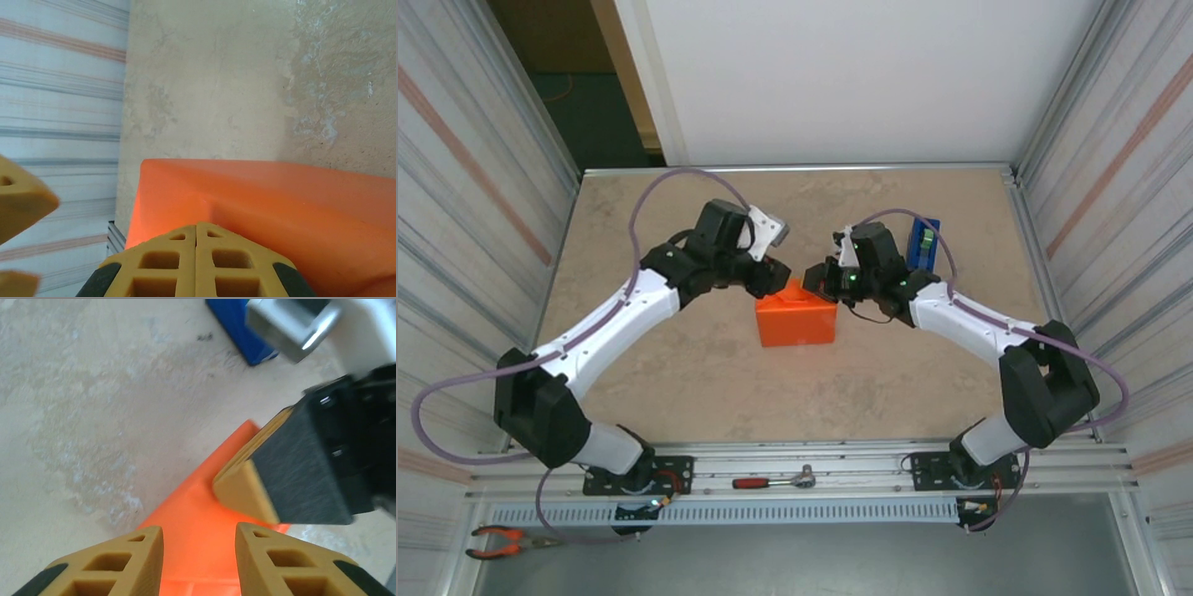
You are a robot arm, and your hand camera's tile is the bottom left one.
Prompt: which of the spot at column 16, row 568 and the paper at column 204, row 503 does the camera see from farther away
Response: Of the spot at column 16, row 568 and the paper at column 204, row 503, the more remote from the camera is the spot at column 16, row 568.

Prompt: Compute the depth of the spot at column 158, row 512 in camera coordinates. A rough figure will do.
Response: The estimated depth of the spot at column 158, row 512 from the camera is 15 cm.

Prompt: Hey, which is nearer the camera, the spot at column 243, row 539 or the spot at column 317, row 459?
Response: Checking the spot at column 243, row 539 against the spot at column 317, row 459, the one with less depth is the spot at column 243, row 539.

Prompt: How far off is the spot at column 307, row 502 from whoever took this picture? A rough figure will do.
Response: The distance from the camera to the spot at column 307, row 502 comes out to 11 cm.

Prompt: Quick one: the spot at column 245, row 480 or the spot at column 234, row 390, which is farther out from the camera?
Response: Ranking the spot at column 234, row 390 and the spot at column 245, row 480 by depth, the farther comes out as the spot at column 234, row 390.

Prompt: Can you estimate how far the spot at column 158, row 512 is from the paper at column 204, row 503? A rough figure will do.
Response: The real-world distance between the paper at column 204, row 503 and the spot at column 158, row 512 is approximately 3 cm.

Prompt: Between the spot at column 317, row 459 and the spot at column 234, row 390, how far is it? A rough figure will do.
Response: Between the spot at column 234, row 390 and the spot at column 317, row 459, the distance is 28 cm.

